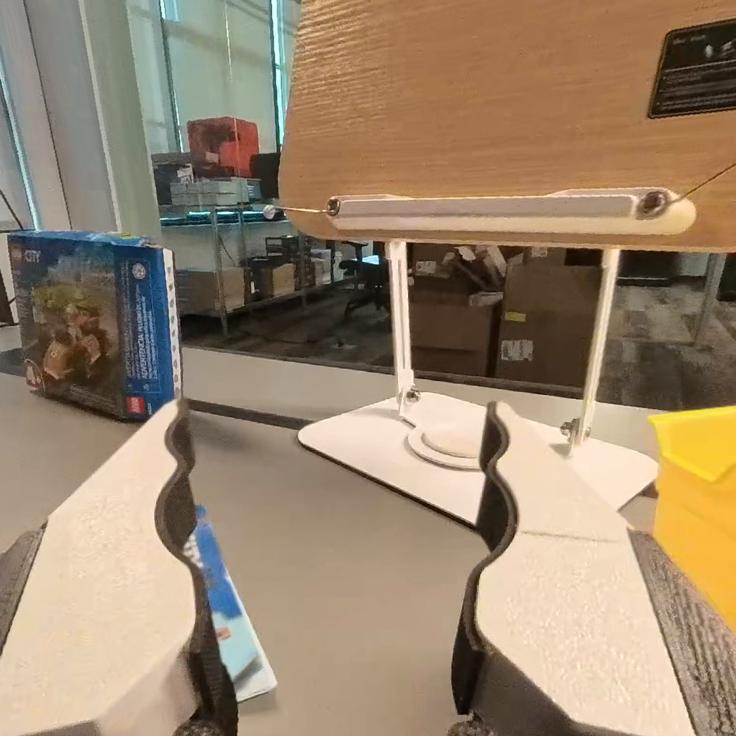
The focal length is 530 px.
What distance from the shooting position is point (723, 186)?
0.891ft

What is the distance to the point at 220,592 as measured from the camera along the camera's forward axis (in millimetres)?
230

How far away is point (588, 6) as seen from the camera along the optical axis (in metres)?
0.317

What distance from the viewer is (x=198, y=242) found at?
4.402m

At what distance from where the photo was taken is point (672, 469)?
6.89 inches

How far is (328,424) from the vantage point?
1.418ft

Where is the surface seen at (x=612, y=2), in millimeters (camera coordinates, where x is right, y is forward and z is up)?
(121, 311, 179)

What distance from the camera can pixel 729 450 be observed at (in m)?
0.187

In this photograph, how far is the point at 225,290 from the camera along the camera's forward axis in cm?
399.1

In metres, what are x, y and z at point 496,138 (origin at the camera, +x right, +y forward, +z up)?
(0.072, 0.336, 0.127)

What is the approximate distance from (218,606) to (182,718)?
0.577ft

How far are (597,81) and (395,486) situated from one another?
0.245 m

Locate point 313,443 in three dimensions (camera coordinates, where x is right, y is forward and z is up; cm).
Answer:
(-4.4, 39.6, -6.2)

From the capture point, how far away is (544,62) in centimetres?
32.6
